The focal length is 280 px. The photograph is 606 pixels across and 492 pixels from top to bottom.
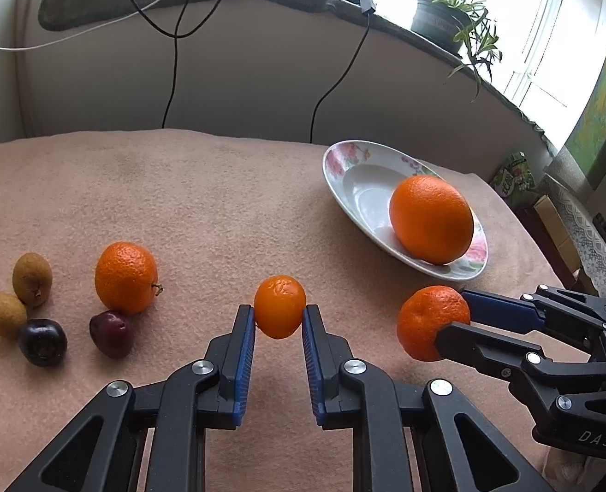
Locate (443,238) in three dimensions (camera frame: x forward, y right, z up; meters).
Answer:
(0.192, 0.104, 0.005)

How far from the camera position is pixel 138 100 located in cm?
31.8

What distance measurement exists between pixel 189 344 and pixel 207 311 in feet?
0.074

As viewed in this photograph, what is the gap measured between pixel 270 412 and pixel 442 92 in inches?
24.19

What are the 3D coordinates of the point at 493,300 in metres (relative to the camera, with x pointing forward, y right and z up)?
(0.134, 0.110, -0.031)

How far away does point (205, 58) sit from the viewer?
0.312 m

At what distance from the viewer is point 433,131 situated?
0.548 m

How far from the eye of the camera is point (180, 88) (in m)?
0.331

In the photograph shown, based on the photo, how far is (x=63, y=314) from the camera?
112 mm

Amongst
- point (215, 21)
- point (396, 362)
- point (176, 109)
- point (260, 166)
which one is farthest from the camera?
point (176, 109)

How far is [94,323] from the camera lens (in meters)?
0.103

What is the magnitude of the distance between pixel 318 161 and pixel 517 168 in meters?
0.777

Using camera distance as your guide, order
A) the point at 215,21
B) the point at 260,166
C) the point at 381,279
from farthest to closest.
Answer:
the point at 215,21 → the point at 260,166 → the point at 381,279

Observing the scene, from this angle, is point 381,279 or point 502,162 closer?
point 381,279

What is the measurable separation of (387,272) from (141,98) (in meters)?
0.389

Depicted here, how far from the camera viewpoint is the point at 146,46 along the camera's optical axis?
26.6cm

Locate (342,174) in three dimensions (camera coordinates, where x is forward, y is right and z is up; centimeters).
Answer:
(25.1, 3.7, 6.4)

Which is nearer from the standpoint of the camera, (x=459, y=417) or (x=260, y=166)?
(x=459, y=417)

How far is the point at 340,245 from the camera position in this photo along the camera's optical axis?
216 millimetres

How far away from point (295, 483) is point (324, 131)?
484 mm

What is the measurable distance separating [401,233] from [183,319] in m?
0.166

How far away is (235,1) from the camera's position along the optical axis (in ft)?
0.862

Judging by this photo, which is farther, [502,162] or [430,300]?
[502,162]
